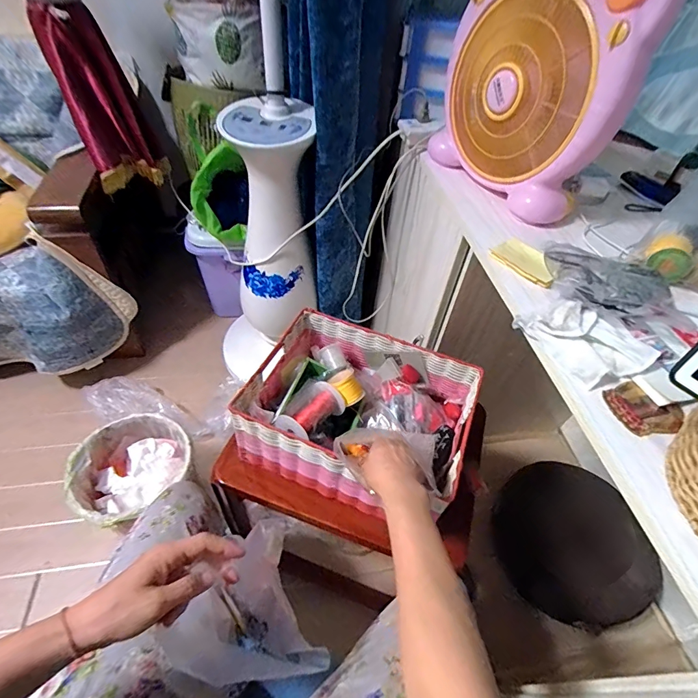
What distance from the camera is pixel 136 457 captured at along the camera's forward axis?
958 mm

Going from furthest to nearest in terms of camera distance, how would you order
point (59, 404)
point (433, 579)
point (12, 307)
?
1. point (59, 404)
2. point (12, 307)
3. point (433, 579)

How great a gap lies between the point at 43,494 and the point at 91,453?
0.343 m

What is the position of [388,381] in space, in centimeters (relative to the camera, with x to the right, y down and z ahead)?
(7.2, 5.8, 72.8)

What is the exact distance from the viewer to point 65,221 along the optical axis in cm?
105.0

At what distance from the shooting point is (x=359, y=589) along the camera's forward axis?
1007 millimetres

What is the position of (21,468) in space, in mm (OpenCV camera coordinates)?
(-956, 350, 1177)

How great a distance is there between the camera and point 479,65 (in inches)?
27.37

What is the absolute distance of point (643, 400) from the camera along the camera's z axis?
1.478 feet

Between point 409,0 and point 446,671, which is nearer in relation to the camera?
point 446,671

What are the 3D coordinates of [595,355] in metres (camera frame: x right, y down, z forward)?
(0.286, 0.008, 0.468)

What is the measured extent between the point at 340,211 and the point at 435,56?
0.390 m

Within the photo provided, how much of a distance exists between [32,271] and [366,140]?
0.982m

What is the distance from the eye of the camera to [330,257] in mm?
1129

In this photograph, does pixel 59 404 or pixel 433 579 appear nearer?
pixel 433 579

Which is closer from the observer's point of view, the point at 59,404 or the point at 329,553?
the point at 329,553

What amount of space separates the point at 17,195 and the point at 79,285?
32.7cm

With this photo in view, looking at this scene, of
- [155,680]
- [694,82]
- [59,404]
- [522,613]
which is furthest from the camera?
[59,404]

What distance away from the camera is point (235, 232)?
1.272 metres

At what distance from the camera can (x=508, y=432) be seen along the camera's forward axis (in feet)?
4.447

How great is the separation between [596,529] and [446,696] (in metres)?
0.936

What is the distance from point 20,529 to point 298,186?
3.824 ft

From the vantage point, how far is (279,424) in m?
0.611
